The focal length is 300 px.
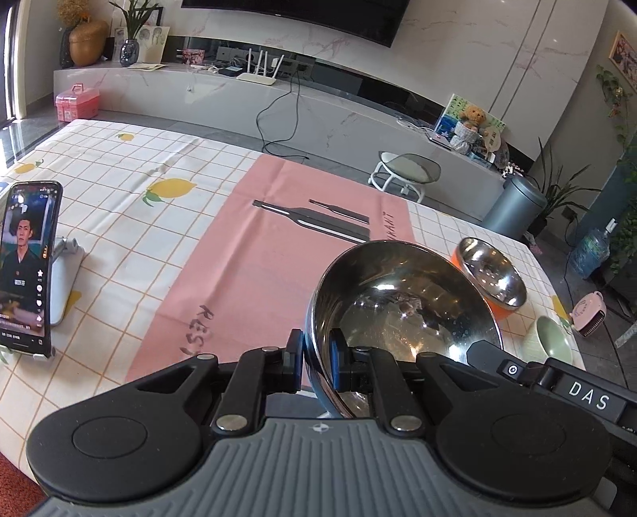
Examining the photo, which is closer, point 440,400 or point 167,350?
point 440,400

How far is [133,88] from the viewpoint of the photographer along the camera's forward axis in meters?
1.202

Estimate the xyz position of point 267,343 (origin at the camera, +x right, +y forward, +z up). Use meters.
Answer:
(-0.045, 0.256, -0.069)

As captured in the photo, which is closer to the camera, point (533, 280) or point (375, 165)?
point (533, 280)

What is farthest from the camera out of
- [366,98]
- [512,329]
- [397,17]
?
[366,98]

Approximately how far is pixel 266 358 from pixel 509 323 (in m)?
0.418

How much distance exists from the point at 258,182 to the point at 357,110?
1108mm

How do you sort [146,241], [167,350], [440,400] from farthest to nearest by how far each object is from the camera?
[146,241]
[167,350]
[440,400]

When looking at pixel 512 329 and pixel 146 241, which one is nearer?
pixel 146 241

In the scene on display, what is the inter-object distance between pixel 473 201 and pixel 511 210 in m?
0.237

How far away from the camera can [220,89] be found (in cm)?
123.7

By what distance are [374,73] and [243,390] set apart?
1648 mm

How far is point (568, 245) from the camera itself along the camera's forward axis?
1.724 meters

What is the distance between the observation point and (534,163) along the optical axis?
1.429m

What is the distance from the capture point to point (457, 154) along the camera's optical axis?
133.7cm

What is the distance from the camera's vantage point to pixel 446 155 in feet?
4.322

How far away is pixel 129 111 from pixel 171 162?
145.7cm

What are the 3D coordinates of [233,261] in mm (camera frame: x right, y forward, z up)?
(-91, 308, 4)

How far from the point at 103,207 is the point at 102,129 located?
28.9 centimetres

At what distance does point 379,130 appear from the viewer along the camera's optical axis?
51.04 inches

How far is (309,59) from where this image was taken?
129.7 cm

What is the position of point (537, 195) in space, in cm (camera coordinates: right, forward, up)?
(108.9, 115.1, 35.2)

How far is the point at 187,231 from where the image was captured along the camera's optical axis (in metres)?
0.318
